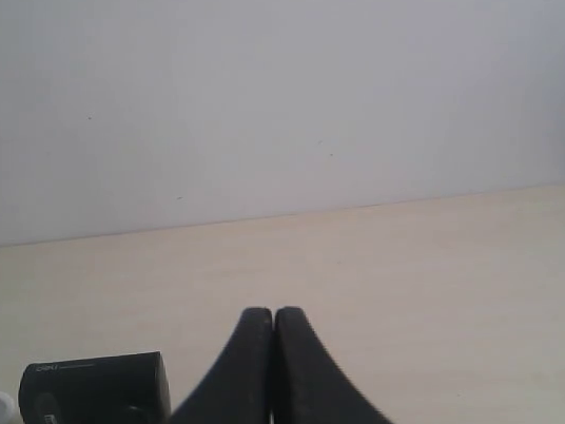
Query: How far from the camera would you say the spot at column 396, row 284 is (m)?
Result: Around 0.535 metres.
Query: Which one is closer to the lens, the spot at column 433, row 122 or the spot at column 424, row 378, in this image?
Result: The spot at column 424, row 378.
Query: Can you measure the spot at column 117, row 306 to the spot at column 431, row 30 (m)?
Result: Around 0.472 metres.
